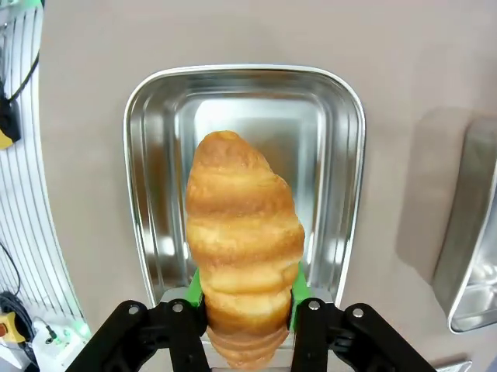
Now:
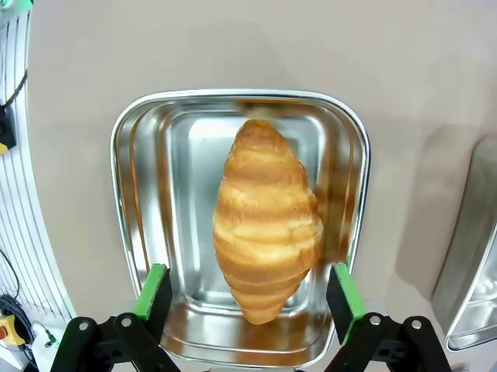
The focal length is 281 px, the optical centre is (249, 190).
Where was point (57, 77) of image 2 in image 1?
[68, 65]
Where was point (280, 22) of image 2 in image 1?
[281, 13]
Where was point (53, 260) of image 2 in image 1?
[55, 254]
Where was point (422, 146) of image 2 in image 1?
[416, 127]
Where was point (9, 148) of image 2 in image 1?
[14, 141]
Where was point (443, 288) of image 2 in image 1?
[442, 270]
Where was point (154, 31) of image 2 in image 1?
[163, 21]
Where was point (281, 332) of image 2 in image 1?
hidden
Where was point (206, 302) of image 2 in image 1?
hidden
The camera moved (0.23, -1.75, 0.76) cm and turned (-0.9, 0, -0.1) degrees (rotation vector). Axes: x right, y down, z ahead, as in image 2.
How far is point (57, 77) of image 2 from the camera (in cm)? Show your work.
Match in image 1: (68, 65)
Lens distortion: too large to triangulate
Estimated depth ≈ 17.6 cm
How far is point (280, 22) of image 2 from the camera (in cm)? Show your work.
Match in image 1: (281, 13)
Lens distortion: too large to triangulate
Estimated depth ≈ 15.4 cm
